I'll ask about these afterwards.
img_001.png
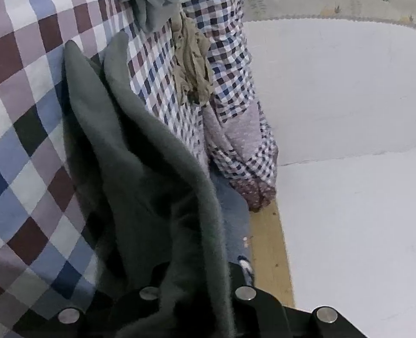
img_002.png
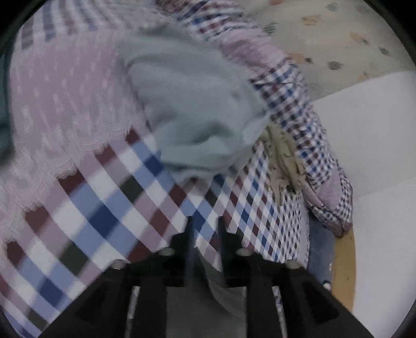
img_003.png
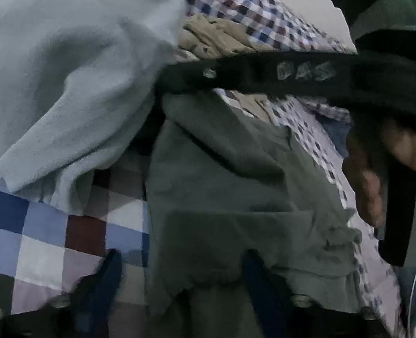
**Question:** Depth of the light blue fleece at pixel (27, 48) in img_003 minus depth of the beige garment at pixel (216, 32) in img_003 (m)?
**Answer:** I'd say -0.35 meters.

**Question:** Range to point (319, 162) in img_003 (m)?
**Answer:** Its depth is about 0.56 meters.

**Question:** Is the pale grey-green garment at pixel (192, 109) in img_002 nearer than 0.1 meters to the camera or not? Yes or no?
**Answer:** No

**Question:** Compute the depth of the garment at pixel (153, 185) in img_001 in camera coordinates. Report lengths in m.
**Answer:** The depth is 0.15 meters.

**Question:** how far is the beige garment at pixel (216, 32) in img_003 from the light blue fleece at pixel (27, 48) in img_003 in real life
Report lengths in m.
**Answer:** 0.42 meters

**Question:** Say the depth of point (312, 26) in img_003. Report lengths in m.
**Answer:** Approximately 0.75 meters.

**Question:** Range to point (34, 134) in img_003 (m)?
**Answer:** Close to 0.08 meters.

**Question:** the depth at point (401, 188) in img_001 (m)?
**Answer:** I'd estimate 1.60 meters.

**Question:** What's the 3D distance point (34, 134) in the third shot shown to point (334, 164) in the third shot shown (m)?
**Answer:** Around 0.75 meters, point to point.

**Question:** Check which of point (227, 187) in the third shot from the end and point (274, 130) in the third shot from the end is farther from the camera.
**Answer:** Point (274, 130) in the third shot from the end is farther.

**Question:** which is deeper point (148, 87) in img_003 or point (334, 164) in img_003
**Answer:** My answer is point (334, 164) in img_003.

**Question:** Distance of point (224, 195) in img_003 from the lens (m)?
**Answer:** Somewhere near 0.18 meters.

